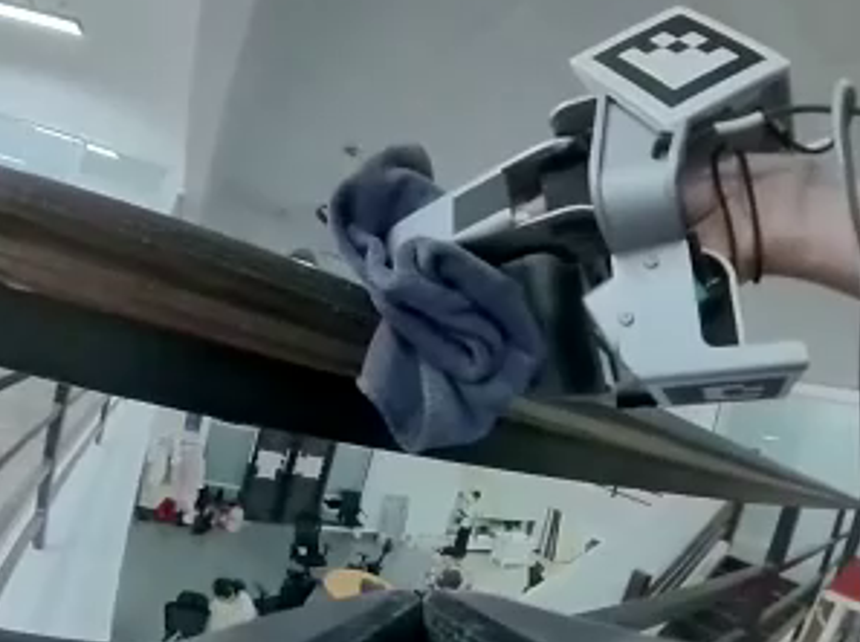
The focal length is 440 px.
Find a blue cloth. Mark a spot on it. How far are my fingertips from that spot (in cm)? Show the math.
Where the fingertips would meet: at (447, 573), depth ≈ 11.0 cm
Blue cloth: at (456, 351), depth ≈ 20.2 cm
Ahead = object depth - fingertip depth = 20.2 - 11.0 = 9.2 cm
Right of the fingertips ≈ 1.0 cm
Down from the fingertips ≈ -6.4 cm
Distance = √(ahead² + right² + down²) = √(9.2² + 1.0² + (-6.4)²) = 11.3 cm
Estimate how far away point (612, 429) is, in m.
0.342
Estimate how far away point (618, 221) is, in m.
0.146
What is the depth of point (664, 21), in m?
0.149
